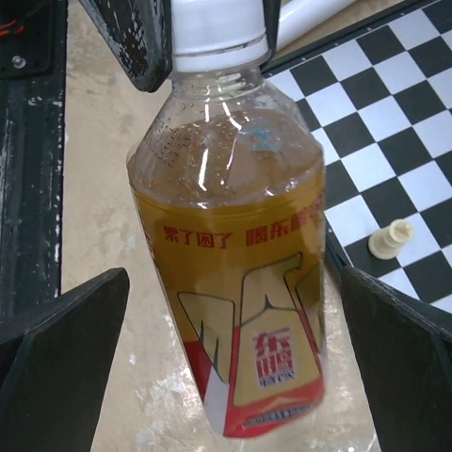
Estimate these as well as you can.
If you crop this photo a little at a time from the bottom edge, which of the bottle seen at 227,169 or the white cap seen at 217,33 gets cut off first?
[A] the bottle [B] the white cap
A
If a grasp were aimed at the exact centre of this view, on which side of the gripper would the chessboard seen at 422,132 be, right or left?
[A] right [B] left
A
